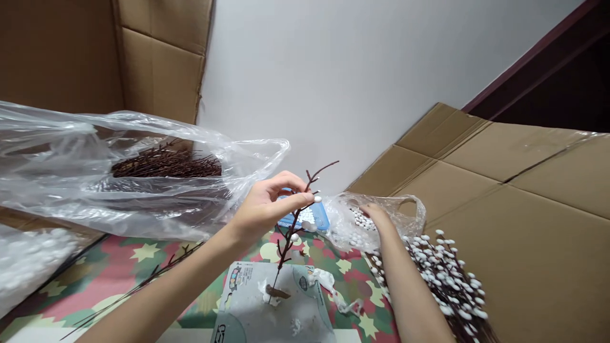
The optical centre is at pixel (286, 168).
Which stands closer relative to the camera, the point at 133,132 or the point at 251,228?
the point at 251,228

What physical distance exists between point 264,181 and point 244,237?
0.252 feet

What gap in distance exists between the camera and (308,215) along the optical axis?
533 millimetres

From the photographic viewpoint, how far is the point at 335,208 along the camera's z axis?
1.781ft

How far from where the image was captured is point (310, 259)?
38.5cm

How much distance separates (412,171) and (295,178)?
0.59 meters

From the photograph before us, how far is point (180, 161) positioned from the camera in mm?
454

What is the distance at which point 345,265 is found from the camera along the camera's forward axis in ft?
1.33

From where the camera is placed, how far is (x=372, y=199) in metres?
0.59

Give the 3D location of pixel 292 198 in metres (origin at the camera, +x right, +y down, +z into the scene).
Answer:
(0.006, 0.038, 0.144)

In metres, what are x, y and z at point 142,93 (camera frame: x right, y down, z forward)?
(-0.357, -0.246, 0.369)

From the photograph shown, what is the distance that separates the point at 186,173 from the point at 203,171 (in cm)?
4.1

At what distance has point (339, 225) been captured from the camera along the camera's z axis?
0.48m

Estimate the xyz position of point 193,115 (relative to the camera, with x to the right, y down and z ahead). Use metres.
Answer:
(-0.261, -0.194, 0.414)

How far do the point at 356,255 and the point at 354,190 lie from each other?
0.934ft

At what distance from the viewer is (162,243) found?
0.32 metres

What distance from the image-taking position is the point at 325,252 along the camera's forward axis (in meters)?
0.42

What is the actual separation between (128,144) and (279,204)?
1.468 ft

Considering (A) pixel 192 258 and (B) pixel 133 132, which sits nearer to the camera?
(A) pixel 192 258

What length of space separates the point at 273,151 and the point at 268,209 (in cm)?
31.3
